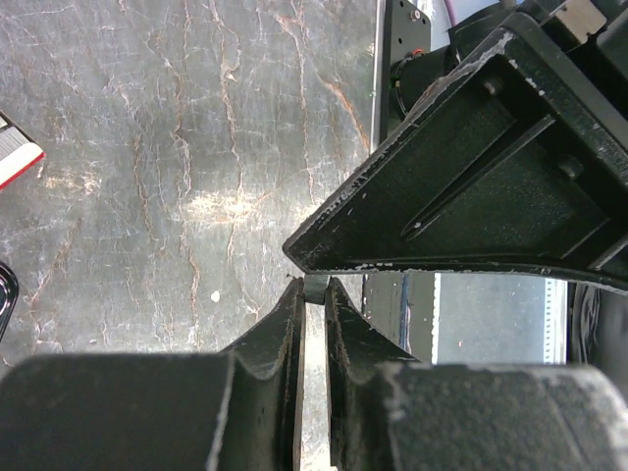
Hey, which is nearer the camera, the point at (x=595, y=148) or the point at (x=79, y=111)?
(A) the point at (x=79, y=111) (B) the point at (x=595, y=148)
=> B
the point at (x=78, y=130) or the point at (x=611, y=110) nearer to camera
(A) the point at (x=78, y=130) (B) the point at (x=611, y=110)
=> B
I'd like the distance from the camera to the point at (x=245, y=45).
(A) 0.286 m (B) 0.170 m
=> A
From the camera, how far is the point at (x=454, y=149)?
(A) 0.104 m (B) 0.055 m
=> A
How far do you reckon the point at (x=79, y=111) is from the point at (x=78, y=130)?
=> 0.011 m
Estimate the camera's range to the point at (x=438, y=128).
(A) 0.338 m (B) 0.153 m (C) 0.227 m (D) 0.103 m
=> D
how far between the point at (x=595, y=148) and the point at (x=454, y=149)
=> 0.032 m
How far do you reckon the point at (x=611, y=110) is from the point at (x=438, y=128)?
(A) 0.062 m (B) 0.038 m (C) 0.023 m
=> B
